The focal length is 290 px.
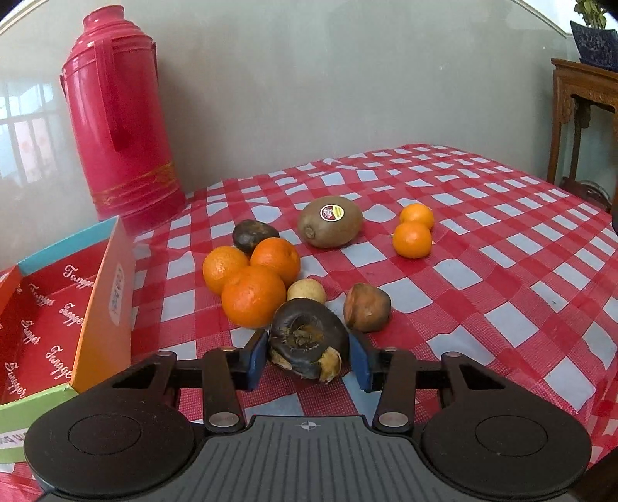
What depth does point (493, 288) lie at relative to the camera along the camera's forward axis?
18.9 centimetres

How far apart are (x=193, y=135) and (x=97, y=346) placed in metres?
0.434

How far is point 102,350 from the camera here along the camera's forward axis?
0.128 metres

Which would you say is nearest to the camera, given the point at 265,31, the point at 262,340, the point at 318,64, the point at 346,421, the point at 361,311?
the point at 346,421

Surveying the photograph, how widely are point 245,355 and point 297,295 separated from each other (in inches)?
2.94

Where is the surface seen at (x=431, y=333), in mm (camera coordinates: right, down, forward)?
(75, 40, 163)

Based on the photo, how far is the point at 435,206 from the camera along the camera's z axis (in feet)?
1.029

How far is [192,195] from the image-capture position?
1.497 feet

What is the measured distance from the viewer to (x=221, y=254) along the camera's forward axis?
0.679ft

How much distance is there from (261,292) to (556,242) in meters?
0.298

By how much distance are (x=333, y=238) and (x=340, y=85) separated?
1.340ft

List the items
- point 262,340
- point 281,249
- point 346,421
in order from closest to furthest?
point 346,421, point 262,340, point 281,249

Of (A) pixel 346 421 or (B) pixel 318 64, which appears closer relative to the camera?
(A) pixel 346 421

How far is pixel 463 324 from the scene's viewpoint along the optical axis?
163 mm

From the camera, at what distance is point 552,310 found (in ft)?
0.475

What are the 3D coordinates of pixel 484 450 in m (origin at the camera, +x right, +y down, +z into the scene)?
(0.038, 0.039, 0.044)

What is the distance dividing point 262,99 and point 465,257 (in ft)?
1.421

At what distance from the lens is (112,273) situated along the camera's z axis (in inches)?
7.61

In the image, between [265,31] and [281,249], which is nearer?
[281,249]

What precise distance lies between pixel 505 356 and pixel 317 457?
13.7 cm

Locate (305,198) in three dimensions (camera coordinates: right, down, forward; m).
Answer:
(-0.005, -0.089, 0.367)

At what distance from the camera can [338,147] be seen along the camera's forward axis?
548 millimetres

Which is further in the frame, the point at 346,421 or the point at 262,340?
the point at 262,340
